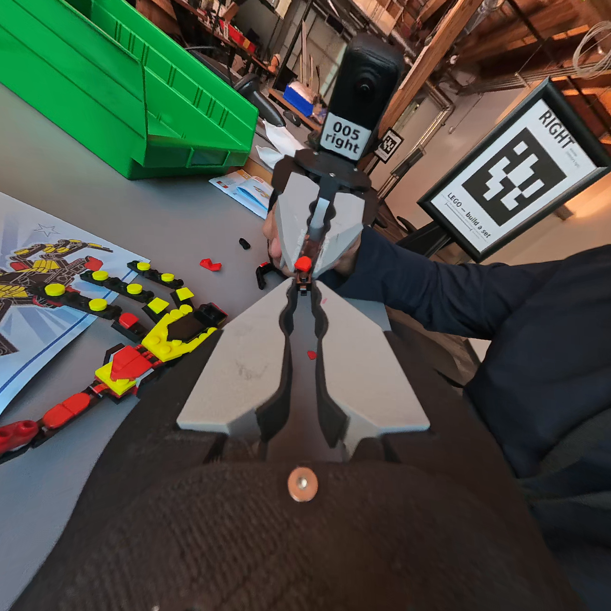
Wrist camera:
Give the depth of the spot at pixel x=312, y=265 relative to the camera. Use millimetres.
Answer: The spot at pixel x=312, y=265 appears at a camera distance of 154 mm.
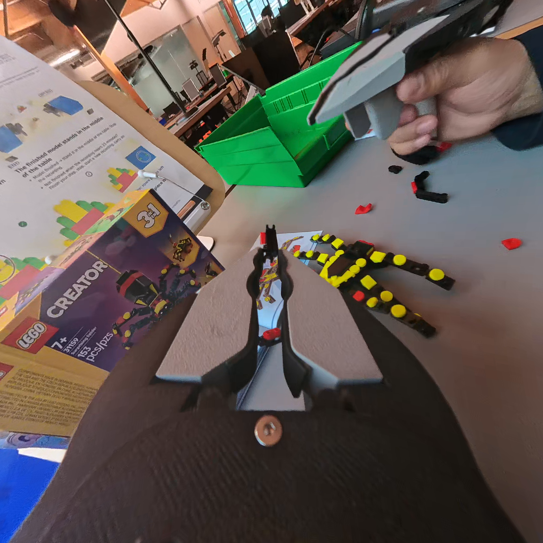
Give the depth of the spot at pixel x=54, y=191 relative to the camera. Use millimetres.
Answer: The spot at pixel x=54, y=191 appears at a camera distance of 255 mm.
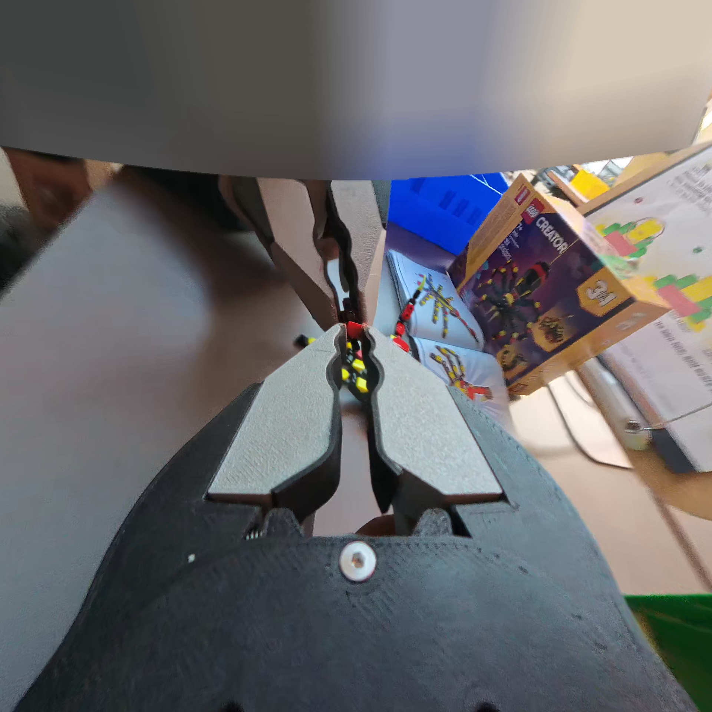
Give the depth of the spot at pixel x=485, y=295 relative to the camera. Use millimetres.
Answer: The spot at pixel x=485, y=295 appears at a camera distance of 349 mm.
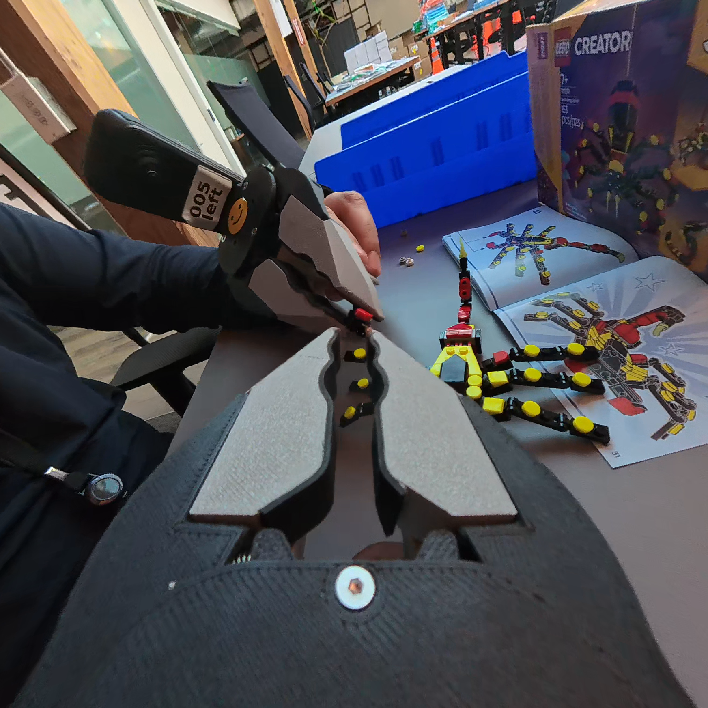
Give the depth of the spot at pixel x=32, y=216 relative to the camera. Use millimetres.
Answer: The spot at pixel x=32, y=216 appears at a camera distance of 349 mm.
